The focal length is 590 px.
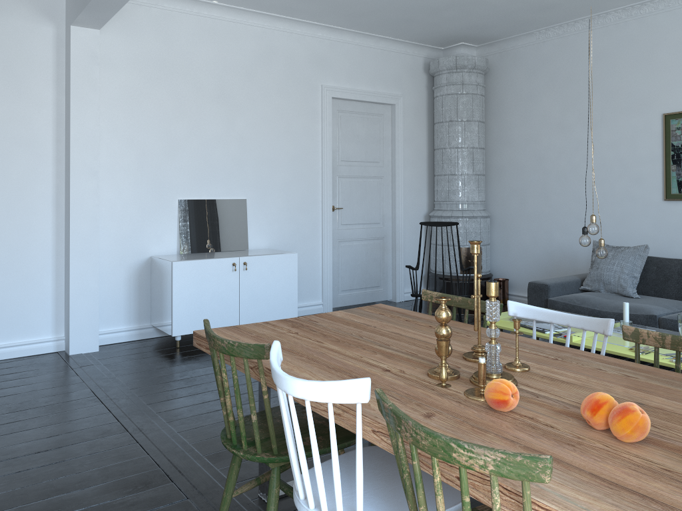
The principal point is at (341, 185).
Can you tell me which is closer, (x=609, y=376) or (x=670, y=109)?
(x=609, y=376)

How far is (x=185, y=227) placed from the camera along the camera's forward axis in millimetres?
5432

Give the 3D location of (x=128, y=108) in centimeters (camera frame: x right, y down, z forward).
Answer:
(-188, -68, 517)

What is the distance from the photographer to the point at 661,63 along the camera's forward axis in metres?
5.52

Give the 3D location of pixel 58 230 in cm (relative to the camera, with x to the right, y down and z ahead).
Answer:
(-233, 37, 483)

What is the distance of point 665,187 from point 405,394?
4.78 meters

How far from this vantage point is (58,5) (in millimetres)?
4855

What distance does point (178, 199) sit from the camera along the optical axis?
5.43m

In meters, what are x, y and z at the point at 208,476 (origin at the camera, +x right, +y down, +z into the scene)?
(-0.60, 1.32, 2.66)

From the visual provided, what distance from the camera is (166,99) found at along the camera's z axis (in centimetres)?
538

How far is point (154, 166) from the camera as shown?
530 centimetres

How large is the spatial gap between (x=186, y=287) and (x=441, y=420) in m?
3.75

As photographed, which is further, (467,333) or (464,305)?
(464,305)

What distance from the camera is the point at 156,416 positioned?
133 inches

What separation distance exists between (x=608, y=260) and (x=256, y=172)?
341cm

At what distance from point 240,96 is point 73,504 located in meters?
4.04

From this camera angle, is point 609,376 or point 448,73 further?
point 448,73

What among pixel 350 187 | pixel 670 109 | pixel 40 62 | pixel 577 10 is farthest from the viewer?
pixel 350 187

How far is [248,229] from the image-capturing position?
19.2 feet

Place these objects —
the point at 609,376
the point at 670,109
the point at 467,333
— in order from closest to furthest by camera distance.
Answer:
the point at 609,376 → the point at 467,333 → the point at 670,109

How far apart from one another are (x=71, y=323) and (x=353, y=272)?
304cm

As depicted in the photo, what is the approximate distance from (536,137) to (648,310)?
2605 mm

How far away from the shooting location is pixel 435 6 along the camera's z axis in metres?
5.67
